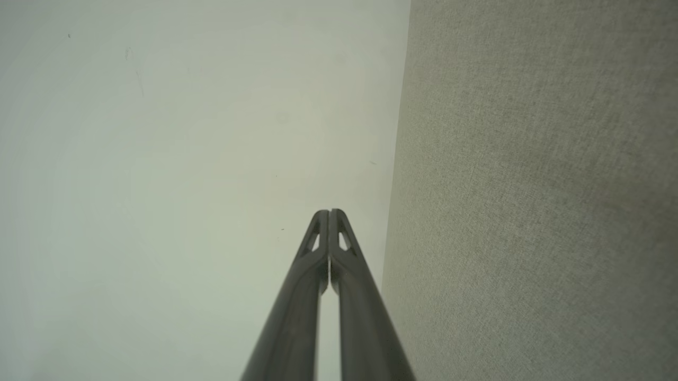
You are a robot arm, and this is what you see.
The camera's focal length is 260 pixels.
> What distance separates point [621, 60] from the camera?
Maybe 11 cm.
